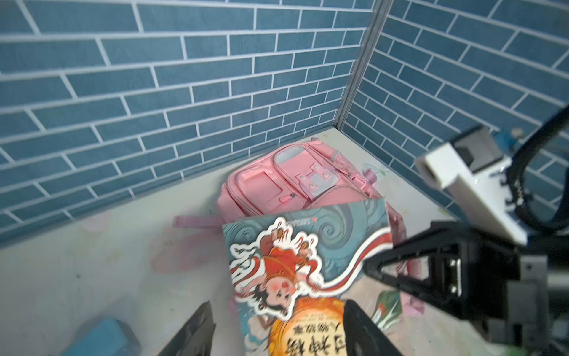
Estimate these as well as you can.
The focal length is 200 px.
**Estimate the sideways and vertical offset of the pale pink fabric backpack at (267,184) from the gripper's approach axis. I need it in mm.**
Aligning the claw with the pale pink fabric backpack at (267,184) in the gripper's own frame takes 26mm left and 120mm down.

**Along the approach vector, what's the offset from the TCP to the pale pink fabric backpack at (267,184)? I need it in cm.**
That'd be 37.3cm.

